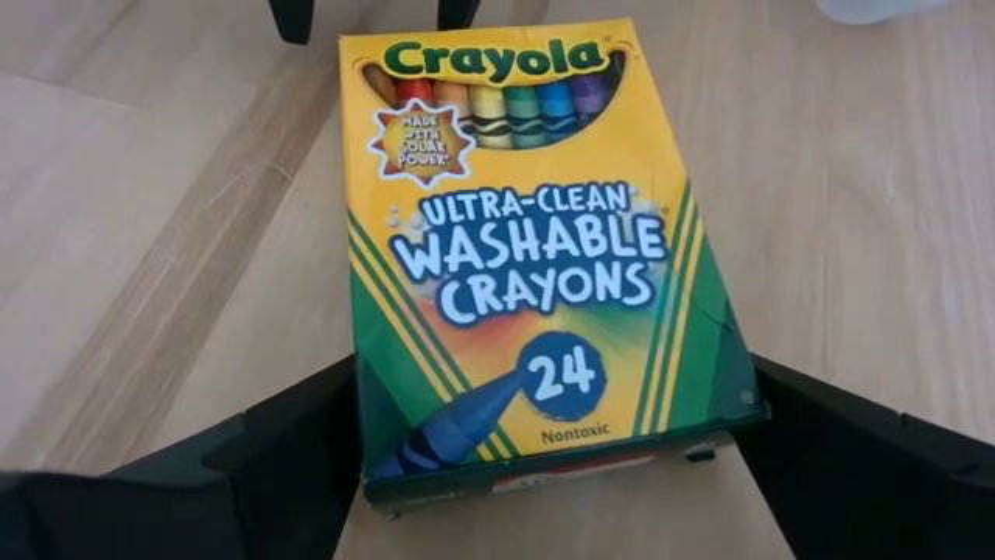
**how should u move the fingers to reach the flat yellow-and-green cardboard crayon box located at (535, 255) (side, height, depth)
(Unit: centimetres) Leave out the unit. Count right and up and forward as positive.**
-0.4, 2.6, -0.3

